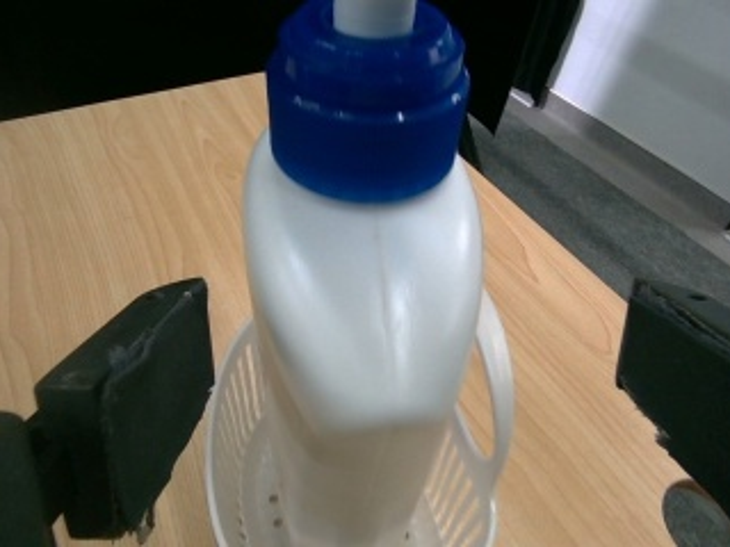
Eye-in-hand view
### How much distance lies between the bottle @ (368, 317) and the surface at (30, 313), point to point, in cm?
It's about 31.8 cm.

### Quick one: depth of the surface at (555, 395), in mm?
Somewhere near 302 mm.

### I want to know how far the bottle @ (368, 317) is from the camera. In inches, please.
It's about 3.3 in away.

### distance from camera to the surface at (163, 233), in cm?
Estimated at 37.2 cm.

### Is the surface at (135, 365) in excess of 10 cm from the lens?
Nope

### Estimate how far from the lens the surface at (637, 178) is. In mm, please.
It's roughly 1454 mm from the lens.

